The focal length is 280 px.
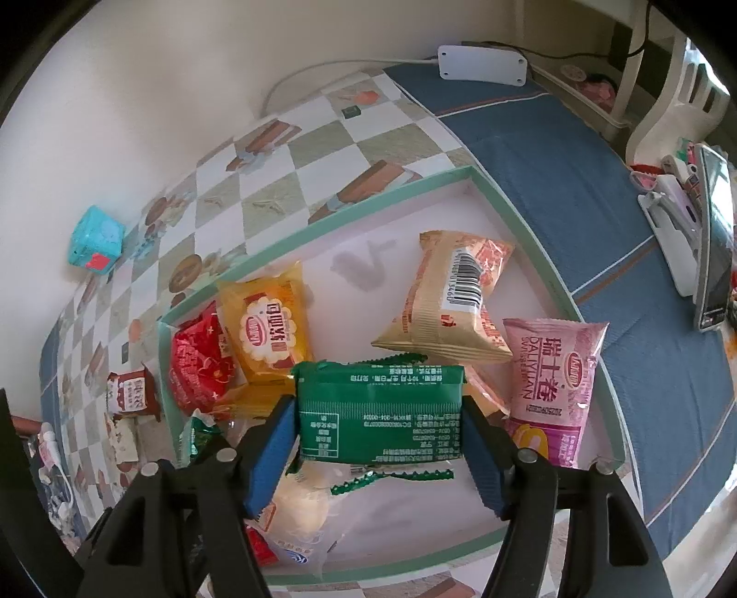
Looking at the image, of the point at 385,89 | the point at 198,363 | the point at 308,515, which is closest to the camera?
the point at 308,515

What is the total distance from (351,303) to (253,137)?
0.921 feet

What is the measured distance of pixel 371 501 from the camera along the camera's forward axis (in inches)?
6.28

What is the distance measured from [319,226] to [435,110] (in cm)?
20.3

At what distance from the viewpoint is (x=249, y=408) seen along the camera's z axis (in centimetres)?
15.5

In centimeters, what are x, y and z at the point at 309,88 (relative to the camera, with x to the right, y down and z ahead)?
(-9.0, -33.1, 28.7)

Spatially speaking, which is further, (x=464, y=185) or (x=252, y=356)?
(x=464, y=185)

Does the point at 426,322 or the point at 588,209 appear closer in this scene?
the point at 426,322

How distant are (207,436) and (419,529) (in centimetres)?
15.2

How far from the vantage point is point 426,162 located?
0.719ft

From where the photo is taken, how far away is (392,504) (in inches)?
6.15

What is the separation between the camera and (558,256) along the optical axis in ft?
0.582

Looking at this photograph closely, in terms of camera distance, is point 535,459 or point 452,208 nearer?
point 535,459

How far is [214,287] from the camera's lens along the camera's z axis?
200mm

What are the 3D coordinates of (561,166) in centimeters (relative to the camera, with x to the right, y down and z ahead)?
(17.9, -15.1, 19.6)

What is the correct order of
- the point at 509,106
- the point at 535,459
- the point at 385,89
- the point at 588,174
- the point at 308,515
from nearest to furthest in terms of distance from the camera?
the point at 535,459 < the point at 308,515 < the point at 588,174 < the point at 509,106 < the point at 385,89

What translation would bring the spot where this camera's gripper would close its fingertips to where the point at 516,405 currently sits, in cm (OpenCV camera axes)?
(7.3, 0.6, 0.1)

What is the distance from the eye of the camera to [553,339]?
0.129 m

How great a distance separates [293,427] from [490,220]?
0.189m

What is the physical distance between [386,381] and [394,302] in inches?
3.60

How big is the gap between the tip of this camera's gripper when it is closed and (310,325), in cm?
9.2

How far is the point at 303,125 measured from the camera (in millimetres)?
273

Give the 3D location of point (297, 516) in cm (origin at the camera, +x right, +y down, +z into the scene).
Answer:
(-4.0, 10.2, 12.1)

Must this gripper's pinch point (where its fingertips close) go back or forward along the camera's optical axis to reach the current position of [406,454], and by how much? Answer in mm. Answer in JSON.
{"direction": "back", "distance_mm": 26}

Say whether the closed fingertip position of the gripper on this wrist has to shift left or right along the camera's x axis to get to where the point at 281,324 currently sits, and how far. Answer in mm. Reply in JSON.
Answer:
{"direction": "left", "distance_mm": 55}

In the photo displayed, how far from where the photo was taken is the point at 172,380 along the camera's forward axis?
0.548ft

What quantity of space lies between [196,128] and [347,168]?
262 millimetres
